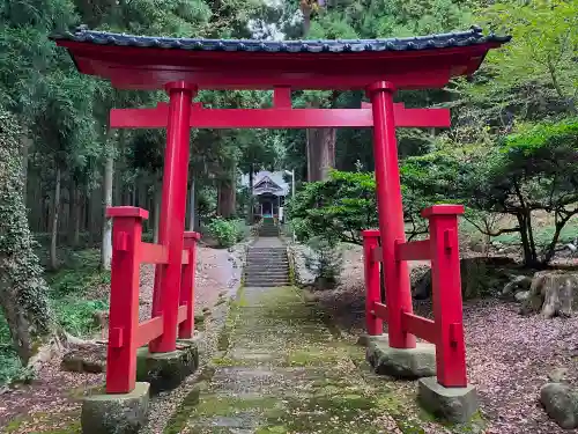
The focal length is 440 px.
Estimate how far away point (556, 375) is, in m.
4.129
